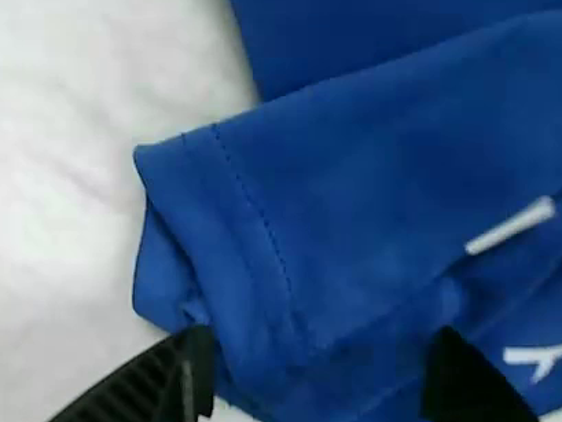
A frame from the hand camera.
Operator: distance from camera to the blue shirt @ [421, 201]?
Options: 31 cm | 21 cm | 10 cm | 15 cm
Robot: 15 cm
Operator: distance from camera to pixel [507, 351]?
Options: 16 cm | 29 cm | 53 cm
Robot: 16 cm
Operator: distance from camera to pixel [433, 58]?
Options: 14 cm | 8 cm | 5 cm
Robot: 14 cm
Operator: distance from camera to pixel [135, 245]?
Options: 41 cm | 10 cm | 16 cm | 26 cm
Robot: 16 cm
